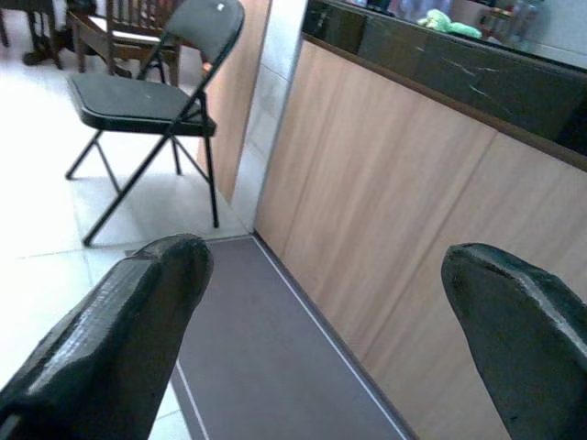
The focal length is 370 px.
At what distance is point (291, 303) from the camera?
1112 mm

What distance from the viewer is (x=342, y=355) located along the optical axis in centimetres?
101.7

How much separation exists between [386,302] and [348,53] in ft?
2.08

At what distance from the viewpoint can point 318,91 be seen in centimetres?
104.6

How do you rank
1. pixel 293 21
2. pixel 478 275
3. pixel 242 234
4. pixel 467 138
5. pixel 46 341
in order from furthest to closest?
pixel 242 234 > pixel 293 21 > pixel 467 138 > pixel 478 275 > pixel 46 341

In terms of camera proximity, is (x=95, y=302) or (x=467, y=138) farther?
(x=467, y=138)

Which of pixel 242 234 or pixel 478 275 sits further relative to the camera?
pixel 242 234

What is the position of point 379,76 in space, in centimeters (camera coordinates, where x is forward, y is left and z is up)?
(87.8, -20.2, 32.9)

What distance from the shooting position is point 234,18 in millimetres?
1038

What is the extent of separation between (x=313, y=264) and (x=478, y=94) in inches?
25.85

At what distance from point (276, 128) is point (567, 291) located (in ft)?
3.92

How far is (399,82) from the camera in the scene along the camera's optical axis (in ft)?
2.74

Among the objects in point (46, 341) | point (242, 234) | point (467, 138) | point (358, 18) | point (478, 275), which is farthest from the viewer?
point (242, 234)

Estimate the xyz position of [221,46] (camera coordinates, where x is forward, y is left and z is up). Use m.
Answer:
(1.042, 0.204, 0.476)

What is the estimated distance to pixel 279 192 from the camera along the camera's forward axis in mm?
1259

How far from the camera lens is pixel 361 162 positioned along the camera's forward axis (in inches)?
37.30

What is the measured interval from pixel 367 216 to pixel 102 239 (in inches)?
32.07

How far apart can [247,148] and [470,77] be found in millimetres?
850

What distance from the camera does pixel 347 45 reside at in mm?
940

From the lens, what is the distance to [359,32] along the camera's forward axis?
0.91 m

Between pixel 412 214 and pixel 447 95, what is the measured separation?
259 mm

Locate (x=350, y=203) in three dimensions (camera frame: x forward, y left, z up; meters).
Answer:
(0.994, -0.152, 0.033)

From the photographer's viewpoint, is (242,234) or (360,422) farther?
(242,234)
